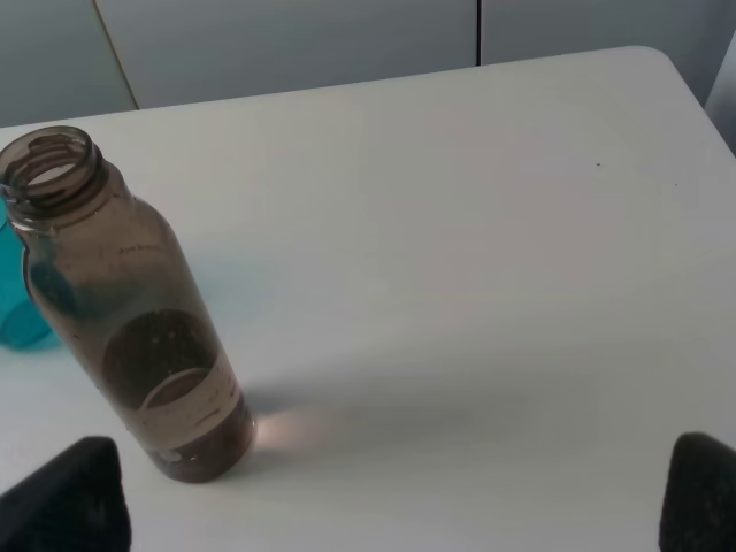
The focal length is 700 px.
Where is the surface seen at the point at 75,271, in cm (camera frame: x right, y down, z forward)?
(-11.5, -0.2, 27.4)

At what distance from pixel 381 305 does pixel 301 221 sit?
10.4 centimetres

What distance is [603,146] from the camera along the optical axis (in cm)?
56.1

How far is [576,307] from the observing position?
1.519 feet

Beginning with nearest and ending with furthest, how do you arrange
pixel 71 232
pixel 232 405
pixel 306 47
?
pixel 71 232
pixel 232 405
pixel 306 47

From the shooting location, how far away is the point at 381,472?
0.403 m

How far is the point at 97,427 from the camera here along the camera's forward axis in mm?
440

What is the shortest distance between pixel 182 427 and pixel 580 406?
0.745ft

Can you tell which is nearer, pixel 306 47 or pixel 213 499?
pixel 213 499

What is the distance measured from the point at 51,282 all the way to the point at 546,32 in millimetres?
652

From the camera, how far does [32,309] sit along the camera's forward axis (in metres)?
0.453

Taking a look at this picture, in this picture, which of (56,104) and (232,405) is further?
(56,104)

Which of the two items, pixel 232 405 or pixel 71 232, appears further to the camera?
pixel 232 405

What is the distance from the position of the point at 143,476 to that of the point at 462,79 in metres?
0.430

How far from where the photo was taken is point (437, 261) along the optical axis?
19.67 inches

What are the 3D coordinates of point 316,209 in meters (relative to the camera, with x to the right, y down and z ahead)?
(-0.042, -0.053, 0.542)

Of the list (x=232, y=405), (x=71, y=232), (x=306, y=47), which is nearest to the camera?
(x=71, y=232)

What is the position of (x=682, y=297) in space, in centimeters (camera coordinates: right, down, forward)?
(20.2, 1.3, 45.9)

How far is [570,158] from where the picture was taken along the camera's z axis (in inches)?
21.93

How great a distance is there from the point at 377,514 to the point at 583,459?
11.9 cm

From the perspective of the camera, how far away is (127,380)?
322 mm

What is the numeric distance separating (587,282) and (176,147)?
0.358 meters

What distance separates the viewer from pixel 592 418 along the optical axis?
411 mm
